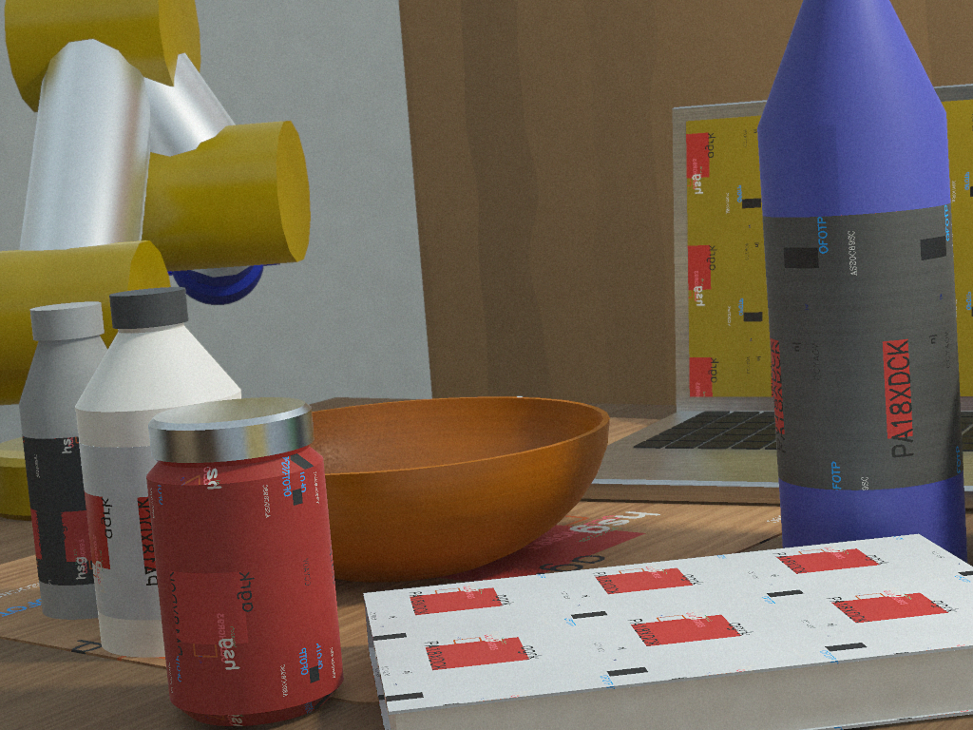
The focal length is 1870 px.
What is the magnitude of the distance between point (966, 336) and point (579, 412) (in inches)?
11.23

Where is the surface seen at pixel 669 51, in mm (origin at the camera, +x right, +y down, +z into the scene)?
(133, -228, 1363)

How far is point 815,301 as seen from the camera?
0.745 m

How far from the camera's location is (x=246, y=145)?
44.13 inches

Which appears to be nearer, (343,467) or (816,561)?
(816,561)

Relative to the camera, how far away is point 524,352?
147.6 centimetres

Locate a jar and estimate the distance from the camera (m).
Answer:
(243, 561), 0.624 m

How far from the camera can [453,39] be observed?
1468 millimetres

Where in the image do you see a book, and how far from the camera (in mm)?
[686, 643], 613 mm

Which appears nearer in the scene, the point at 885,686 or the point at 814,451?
the point at 885,686

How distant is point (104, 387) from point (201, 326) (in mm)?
2797

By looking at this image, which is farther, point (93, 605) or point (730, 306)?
point (730, 306)

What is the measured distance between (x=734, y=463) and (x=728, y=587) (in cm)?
28.9

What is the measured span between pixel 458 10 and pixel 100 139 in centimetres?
45.2

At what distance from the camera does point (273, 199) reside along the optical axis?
1111 mm

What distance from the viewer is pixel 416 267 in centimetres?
373.9

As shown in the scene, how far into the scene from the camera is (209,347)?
351.0 cm

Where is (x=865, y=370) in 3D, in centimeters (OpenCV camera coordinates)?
(15.0, 0.2, 74.1)

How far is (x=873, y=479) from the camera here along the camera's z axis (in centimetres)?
74.7
